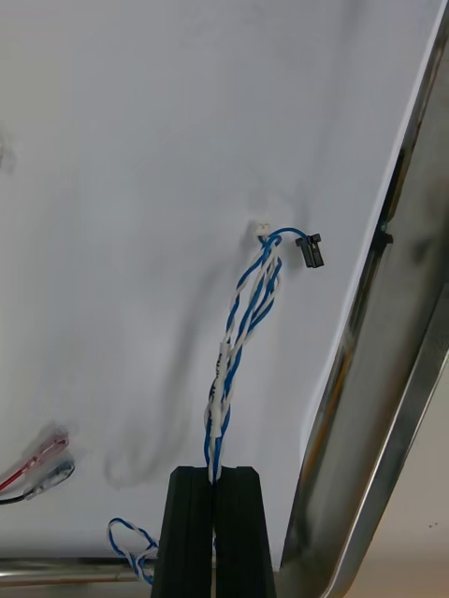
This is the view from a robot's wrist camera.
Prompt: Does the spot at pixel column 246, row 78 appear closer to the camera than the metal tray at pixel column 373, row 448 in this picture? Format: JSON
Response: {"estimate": true}

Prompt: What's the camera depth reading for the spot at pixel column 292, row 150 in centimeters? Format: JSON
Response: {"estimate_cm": 11.3}

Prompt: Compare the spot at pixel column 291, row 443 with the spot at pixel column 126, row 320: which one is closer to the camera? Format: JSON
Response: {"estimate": "spot at pixel column 126, row 320"}

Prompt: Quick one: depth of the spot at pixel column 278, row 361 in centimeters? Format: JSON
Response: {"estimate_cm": 14.3}

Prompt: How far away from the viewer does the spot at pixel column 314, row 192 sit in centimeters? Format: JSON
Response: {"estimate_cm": 11.9}

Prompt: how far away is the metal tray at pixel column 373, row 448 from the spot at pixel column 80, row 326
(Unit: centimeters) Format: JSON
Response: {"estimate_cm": 11.3}

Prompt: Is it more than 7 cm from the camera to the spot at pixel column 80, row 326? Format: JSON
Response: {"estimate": true}

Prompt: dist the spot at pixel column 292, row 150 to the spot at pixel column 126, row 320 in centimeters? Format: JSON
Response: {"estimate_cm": 7.8}

